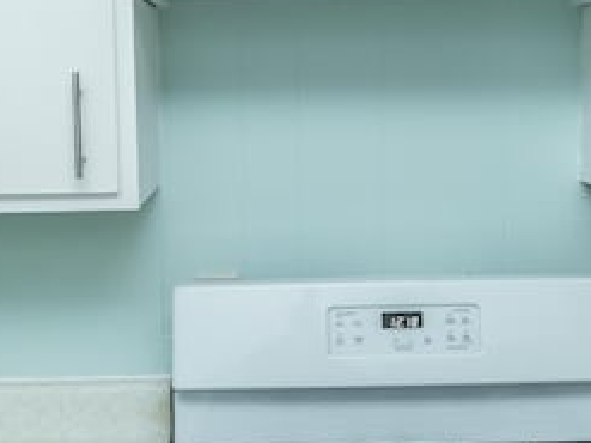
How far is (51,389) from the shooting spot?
1.61 meters

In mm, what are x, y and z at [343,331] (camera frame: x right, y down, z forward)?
(79, 181, 1453)

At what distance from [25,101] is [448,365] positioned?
789mm

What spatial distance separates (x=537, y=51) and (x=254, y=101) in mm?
526

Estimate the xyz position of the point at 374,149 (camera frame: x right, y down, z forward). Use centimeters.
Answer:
(15, -13, 159)

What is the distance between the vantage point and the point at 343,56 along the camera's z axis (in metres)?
1.56

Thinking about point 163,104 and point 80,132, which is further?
point 163,104

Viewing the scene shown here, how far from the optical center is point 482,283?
1.47m

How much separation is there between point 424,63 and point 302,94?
0.76ft

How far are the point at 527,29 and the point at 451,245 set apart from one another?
42 centimetres

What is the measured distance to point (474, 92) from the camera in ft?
5.21

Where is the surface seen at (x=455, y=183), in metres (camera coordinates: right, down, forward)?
(0.30, -0.07, 1.61)

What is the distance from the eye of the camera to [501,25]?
1.57 m

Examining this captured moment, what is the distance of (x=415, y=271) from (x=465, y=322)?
0.19m

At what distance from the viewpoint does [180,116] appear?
157 centimetres

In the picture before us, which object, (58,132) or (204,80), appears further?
(204,80)

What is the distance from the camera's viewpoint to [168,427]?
163 centimetres

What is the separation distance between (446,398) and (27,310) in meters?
0.77

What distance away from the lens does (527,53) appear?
1.58 m

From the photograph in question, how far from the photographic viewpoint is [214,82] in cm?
156

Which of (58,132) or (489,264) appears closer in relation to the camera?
(58,132)
